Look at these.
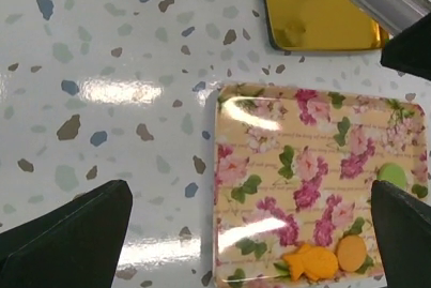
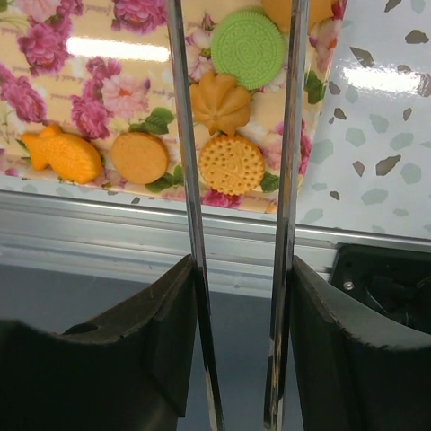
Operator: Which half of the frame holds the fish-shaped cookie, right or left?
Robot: Left
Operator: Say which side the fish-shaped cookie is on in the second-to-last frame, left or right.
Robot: Right
